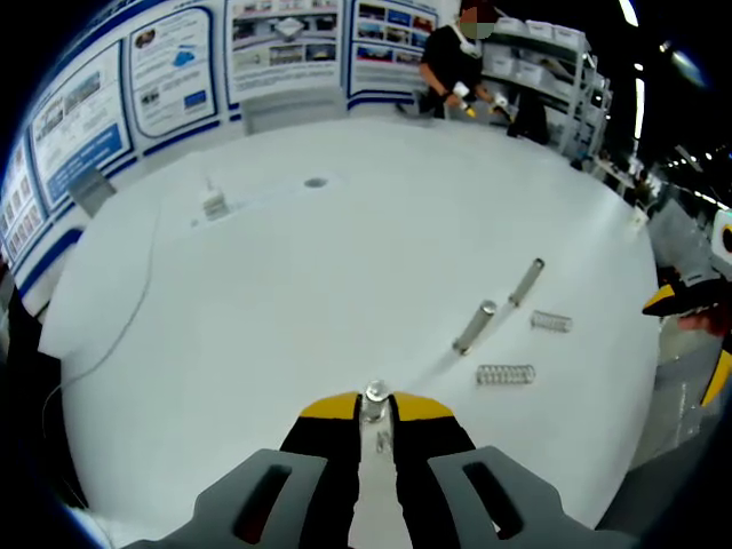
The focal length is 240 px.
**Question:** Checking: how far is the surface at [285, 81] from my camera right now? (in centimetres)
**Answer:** Approximately 133.1 centimetres

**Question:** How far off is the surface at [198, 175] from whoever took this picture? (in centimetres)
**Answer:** Approximately 44.0 centimetres

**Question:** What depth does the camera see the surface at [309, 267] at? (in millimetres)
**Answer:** Approximately 244 millimetres

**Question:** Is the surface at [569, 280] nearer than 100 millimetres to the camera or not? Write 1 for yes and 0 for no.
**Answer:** 0

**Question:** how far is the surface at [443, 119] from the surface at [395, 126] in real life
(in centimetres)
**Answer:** Approximately 56.6 centimetres

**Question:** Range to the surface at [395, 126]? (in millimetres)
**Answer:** Approximately 757 millimetres

